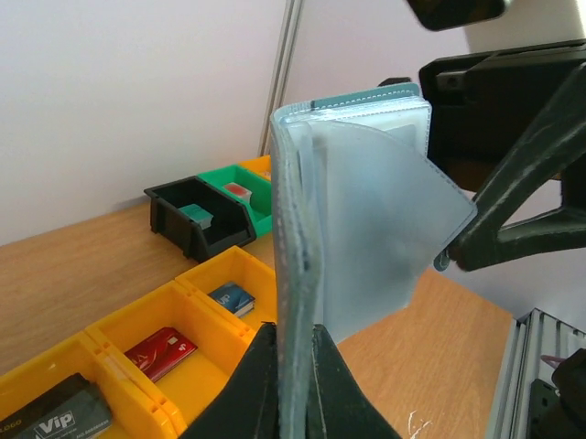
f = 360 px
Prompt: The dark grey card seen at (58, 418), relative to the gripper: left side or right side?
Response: Confirmed: left.

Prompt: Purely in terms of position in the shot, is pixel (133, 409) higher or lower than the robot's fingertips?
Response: In the shot, pixel (133, 409) appears lower than the robot's fingertips.

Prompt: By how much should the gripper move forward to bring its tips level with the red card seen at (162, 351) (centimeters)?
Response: 25.4 cm in the pointing direction.

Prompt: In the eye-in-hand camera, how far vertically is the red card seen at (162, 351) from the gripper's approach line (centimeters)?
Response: Should be 27.5 cm down.

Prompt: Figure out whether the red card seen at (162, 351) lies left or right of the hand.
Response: Easy: left.

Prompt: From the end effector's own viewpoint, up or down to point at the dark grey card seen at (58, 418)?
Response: Head down to aim at the dark grey card seen at (58, 418).

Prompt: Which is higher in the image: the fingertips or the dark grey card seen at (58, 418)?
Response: In the image, the fingertips appear higher than the dark grey card seen at (58, 418).

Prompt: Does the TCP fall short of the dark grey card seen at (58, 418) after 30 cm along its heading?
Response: No

